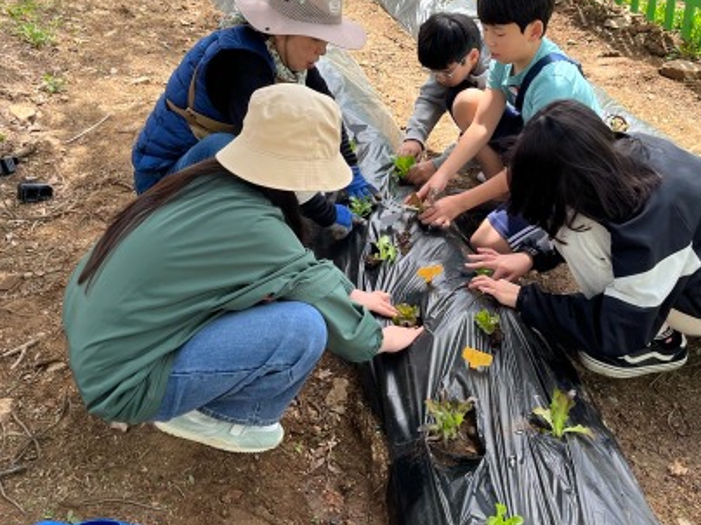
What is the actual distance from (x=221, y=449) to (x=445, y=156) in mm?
1672

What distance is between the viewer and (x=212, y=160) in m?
1.96

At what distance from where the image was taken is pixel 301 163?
1.89 metres

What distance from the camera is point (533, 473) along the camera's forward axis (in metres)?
2.04

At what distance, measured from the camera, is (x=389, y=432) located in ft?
7.62

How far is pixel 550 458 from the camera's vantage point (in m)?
2.07

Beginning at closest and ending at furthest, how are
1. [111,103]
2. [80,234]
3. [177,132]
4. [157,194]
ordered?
[157,194], [177,132], [80,234], [111,103]

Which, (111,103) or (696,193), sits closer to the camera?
(696,193)

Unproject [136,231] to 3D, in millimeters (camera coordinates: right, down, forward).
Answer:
(-518, -78, 1905)

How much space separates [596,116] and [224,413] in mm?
1283

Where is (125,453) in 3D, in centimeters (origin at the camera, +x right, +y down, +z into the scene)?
(-66, 55, 236)

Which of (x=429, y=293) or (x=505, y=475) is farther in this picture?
(x=429, y=293)

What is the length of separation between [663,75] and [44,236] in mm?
3736

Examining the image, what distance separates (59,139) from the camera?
160 inches

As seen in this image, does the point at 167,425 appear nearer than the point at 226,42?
Yes

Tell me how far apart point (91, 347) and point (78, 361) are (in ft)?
0.19

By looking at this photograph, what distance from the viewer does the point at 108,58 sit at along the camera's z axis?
5.01m

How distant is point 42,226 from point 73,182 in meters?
0.38

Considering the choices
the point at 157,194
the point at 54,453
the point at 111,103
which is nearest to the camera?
the point at 157,194

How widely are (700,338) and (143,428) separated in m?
1.90

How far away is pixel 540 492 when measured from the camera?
199 centimetres

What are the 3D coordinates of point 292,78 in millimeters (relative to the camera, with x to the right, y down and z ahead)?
(-207, -656, 2731)

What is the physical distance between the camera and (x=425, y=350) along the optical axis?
242 centimetres
